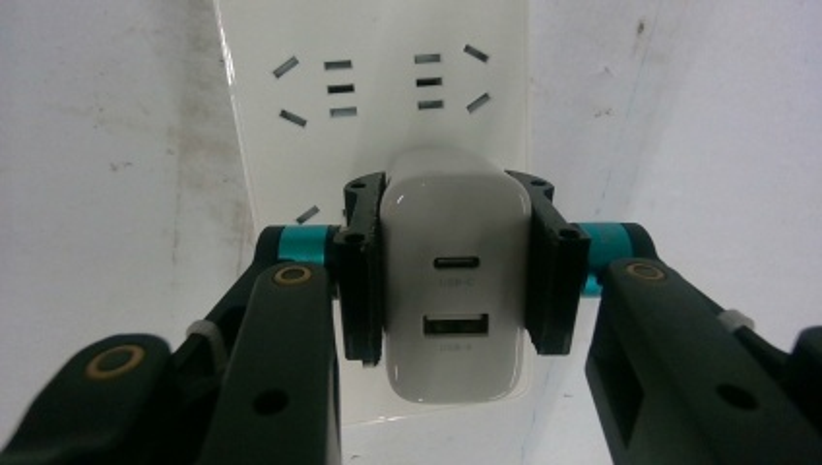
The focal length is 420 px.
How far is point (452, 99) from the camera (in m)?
0.123
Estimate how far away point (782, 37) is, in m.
0.161
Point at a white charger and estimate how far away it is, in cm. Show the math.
Position in the image: (454, 208)
Edge pixels: (386, 276), (526, 276)
Size in pixels = 526 - 386 = 140 px
Actual size ≈ 3.1 cm
Depth = focal length · actual size / size in pixels = 420 · 3.1 / 140 = 9.3 cm
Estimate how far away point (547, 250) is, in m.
0.083
